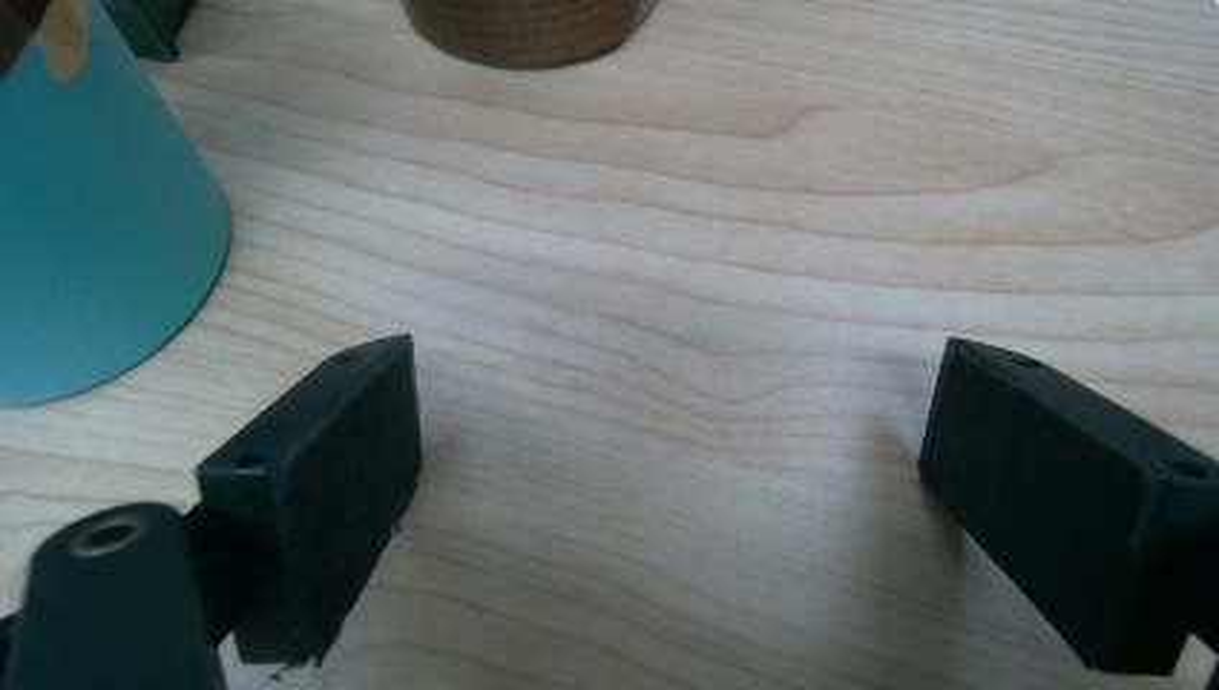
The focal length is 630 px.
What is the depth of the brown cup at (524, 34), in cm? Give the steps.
Real span: about 4.7 cm
Endpoints: (424, 34), (625, 34)
Span in pixels = 625 - 424 = 201 px
Distance = focal length * real span / span in pixels = 630 * 4.7 / 201 = 14.7 cm
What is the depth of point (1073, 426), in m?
0.064
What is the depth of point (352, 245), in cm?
12.3
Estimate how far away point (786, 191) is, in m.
0.128
